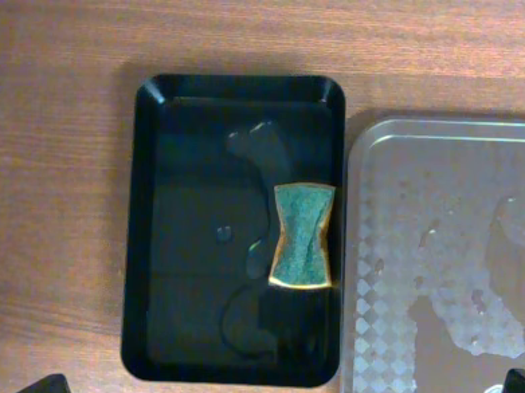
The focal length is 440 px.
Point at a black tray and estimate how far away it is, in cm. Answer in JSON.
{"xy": [195, 160], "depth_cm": 42.2}
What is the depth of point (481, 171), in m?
0.414
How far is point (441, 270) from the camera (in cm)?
40.8
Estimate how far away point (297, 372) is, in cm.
40.3
